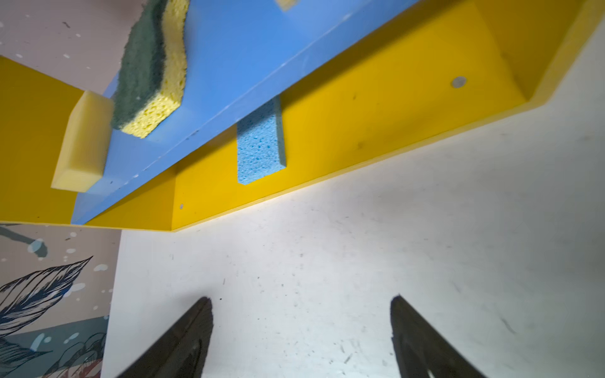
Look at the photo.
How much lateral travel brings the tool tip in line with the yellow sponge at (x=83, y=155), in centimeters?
left 24.1cm
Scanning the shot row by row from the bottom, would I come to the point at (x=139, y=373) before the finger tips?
yes
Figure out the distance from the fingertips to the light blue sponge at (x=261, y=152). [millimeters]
206mm
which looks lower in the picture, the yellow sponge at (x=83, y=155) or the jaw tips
the jaw tips
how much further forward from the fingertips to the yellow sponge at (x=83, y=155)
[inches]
6.2in
